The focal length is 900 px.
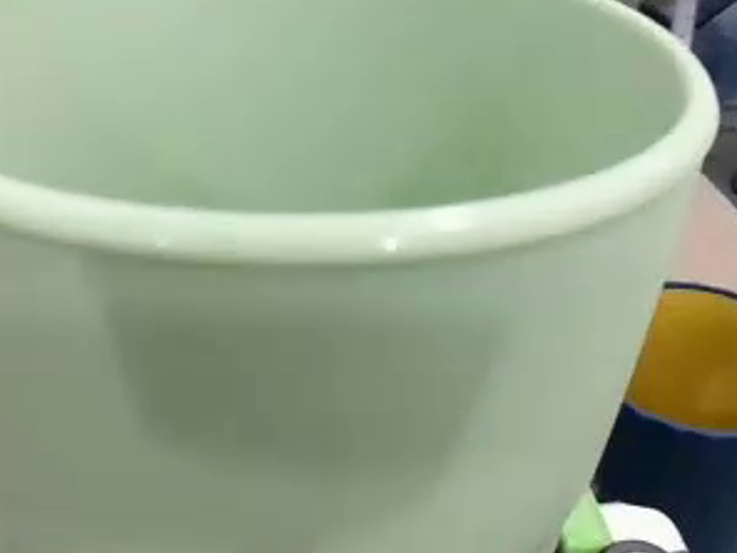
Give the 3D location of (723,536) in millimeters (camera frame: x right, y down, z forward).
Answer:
(111, 82, 260)

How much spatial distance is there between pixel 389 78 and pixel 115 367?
78 millimetres

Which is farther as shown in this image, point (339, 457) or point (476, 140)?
point (476, 140)

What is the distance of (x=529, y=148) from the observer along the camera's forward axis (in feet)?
0.388

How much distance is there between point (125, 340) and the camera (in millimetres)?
60

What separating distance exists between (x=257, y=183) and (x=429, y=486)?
76mm

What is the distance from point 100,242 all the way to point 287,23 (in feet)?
0.261

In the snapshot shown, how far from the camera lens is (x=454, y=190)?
0.130 meters

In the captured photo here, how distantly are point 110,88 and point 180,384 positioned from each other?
7.0 centimetres

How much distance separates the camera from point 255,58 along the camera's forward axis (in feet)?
0.420

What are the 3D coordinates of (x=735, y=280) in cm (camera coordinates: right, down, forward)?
(22.2, 0.6, 51.5)

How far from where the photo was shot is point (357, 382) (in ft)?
0.205

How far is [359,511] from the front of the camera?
7.1 cm

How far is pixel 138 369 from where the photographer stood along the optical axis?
0.201 feet

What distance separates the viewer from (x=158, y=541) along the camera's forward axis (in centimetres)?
7.3

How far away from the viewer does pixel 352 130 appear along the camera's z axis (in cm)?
13.3

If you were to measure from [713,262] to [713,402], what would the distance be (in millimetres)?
248

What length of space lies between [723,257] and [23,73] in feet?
1.651

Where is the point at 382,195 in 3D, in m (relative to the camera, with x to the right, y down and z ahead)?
(0.002, -0.012, 0.136)
